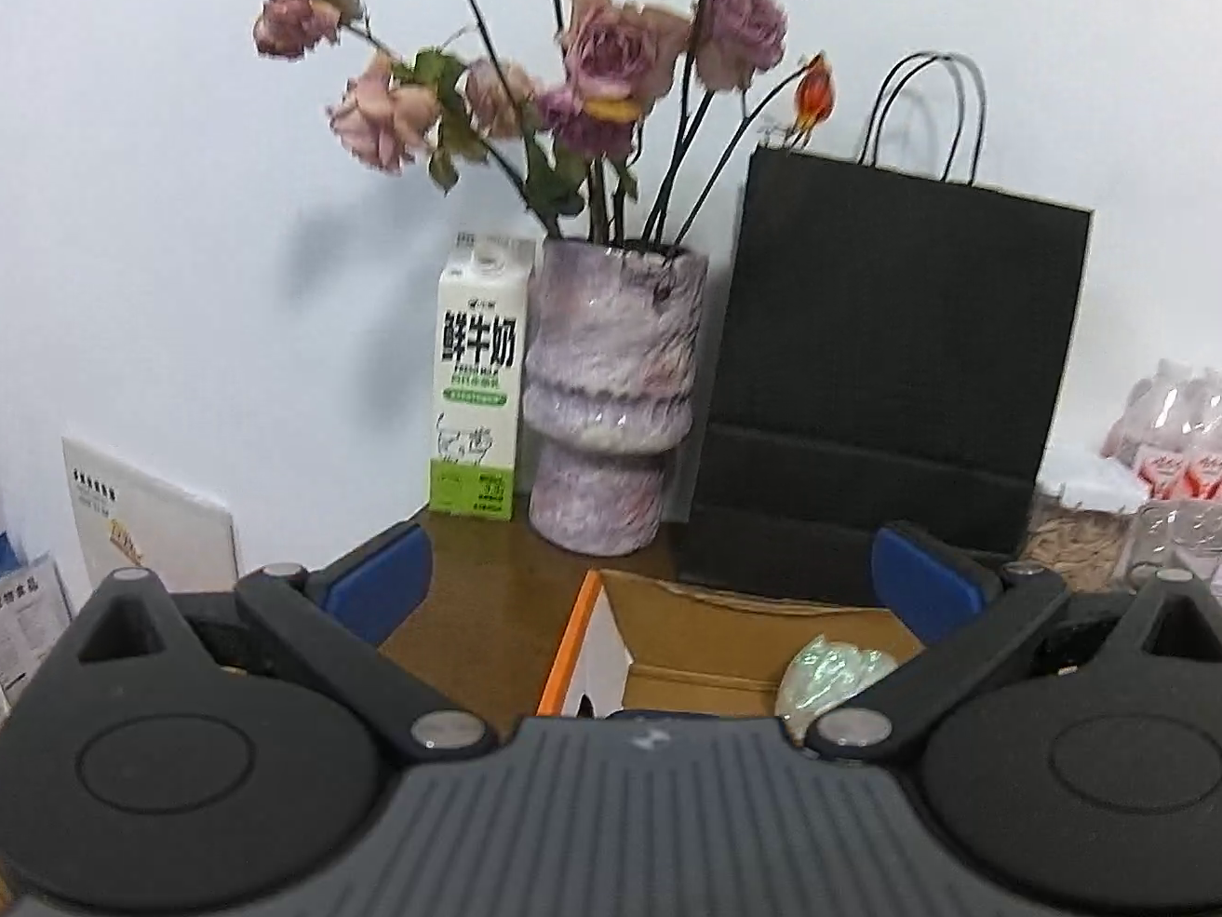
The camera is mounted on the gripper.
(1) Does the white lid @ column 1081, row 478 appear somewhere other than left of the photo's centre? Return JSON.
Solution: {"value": "yes"}
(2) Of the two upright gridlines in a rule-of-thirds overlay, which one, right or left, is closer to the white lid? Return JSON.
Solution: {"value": "right"}
